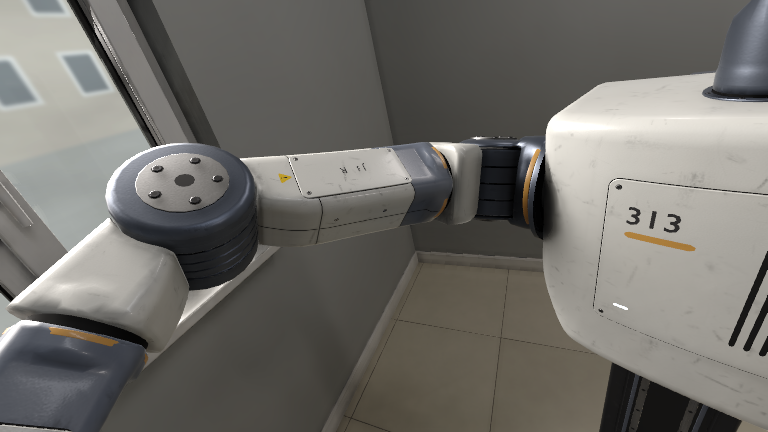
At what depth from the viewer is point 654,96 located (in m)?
0.273

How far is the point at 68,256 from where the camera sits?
18.8 centimetres

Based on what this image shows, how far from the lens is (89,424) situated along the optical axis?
0.157 meters

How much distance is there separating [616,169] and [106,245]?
37.6cm

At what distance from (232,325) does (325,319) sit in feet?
1.560

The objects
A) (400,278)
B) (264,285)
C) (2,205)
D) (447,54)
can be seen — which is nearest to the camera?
(2,205)

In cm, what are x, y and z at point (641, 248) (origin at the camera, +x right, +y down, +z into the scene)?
(21.9, 2.8, 26.3)

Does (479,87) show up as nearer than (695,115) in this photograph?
No

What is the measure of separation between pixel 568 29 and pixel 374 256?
4.641 feet

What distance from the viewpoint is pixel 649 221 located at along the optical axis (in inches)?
9.81

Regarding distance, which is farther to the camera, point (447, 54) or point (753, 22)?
point (447, 54)

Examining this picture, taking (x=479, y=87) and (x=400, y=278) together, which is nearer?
(x=479, y=87)

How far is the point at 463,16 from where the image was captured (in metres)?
1.482

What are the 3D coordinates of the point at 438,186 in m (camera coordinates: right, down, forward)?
(0.057, -0.031, 0.323)

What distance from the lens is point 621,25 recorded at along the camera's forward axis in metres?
1.286

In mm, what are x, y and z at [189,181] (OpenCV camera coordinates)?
(-143, -25, 228)

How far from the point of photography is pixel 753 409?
0.850ft

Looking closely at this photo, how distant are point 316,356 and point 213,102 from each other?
101.8 cm

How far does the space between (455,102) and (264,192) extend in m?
1.636

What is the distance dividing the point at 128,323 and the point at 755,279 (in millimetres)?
411

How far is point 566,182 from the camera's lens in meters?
0.296

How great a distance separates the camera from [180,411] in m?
0.794

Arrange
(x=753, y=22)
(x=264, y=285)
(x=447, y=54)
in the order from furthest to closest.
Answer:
(x=447, y=54)
(x=264, y=285)
(x=753, y=22)
